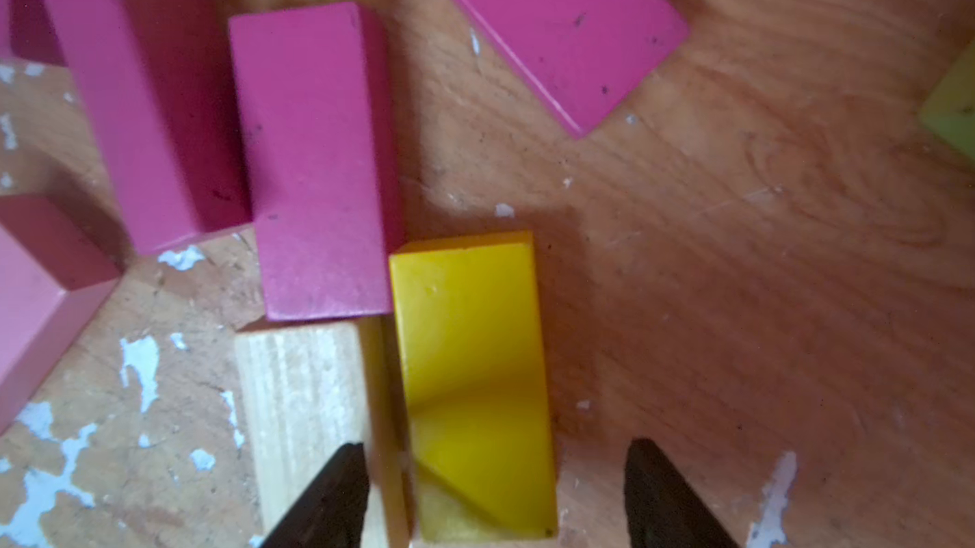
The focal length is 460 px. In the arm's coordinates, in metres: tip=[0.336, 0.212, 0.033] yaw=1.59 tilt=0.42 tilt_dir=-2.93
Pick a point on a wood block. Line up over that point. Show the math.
Wood block: at (304, 395)
Where the gripper would land: (504, 460)
Error right in the image ≈ -0.045 m
Error up in the image ≈ 0.011 m
Image right, in the arm's axes = (cos(yaw), sin(yaw)) = (cos(1.59), sin(1.59)) = (-0.019, 1.000)
Image up, in the arm's axes = (-sin(yaw), cos(yaw)) = (-1.000, -0.019)
Move = error right × image right + error up × image up = -0.045 × (-0.019, 1.000) + 0.011 × (-1.000, -0.019) = (-0.010, -0.045) m
New position = tip + move = (0.336, 0.212) + (-0.010, -0.045) = (0.326, 0.167) m
Length of the move = √((-0.010)² + (-0.045)²) = 0.046 m
Lined up already (within 0.02 m)? 0.046 ≥ 0.02, so no
